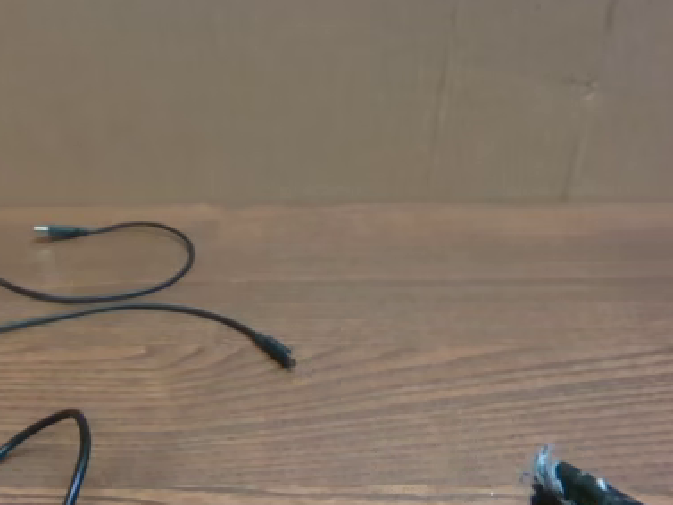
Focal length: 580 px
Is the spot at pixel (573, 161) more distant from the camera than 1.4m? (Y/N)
N

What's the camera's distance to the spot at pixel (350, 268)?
about 0.502m

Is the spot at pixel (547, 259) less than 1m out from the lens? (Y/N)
Y

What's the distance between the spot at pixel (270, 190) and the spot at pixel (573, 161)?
about 0.312m

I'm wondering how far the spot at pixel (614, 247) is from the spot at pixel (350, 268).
about 0.244m

